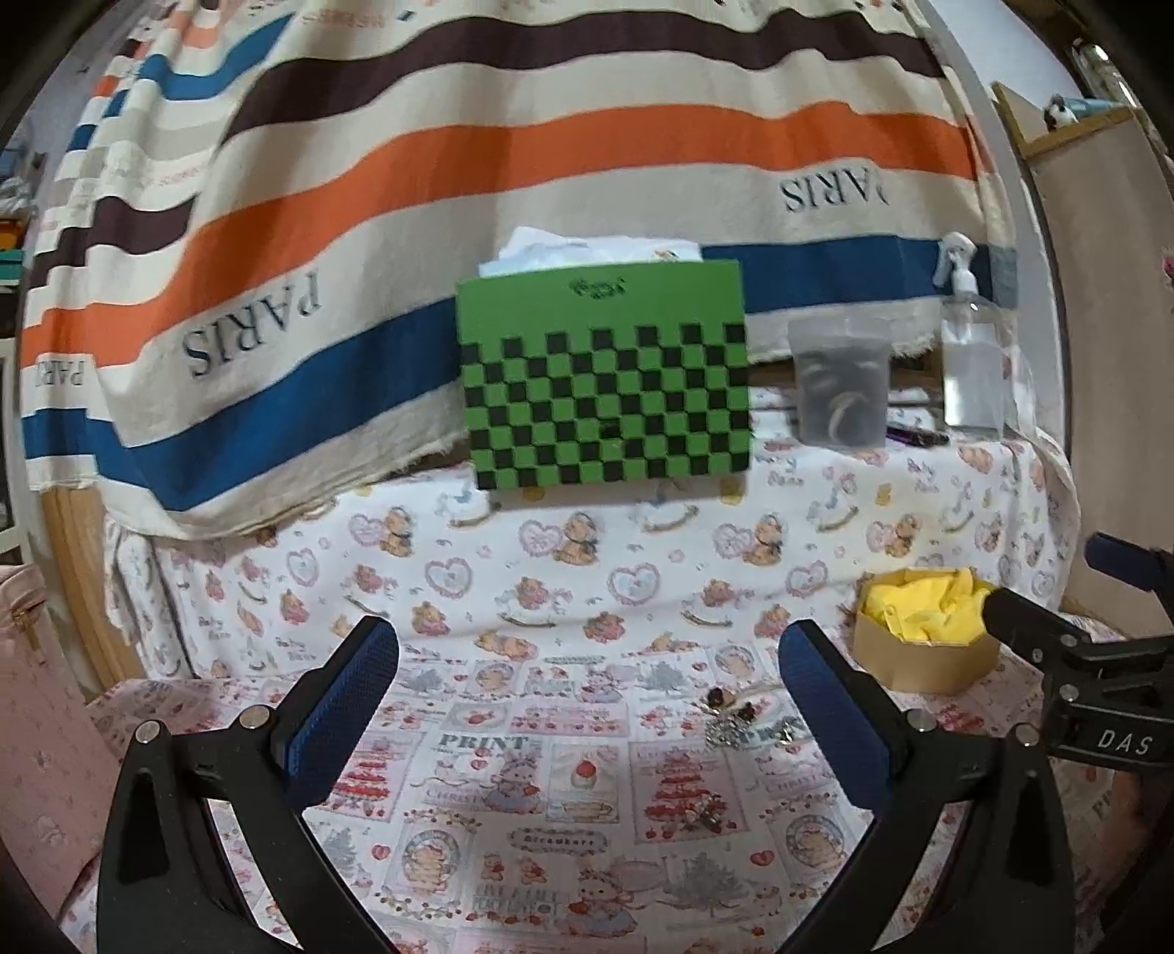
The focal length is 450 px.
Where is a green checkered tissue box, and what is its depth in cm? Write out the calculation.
Location: (601, 372)
Edges: (597, 266), (611, 481)
Size in pixels = √((611 − 597)² + (481 − 266)²) = 215 px
Physical size ≈ 12.9 cm
Distance = focal length × physical size ÷ size in pixels = 450 × 12.9 ÷ 215 = 27.0 cm
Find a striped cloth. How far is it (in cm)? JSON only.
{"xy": [279, 190], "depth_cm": 22.8}
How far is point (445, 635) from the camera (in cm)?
32.4
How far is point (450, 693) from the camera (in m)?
0.284
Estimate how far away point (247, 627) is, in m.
0.333
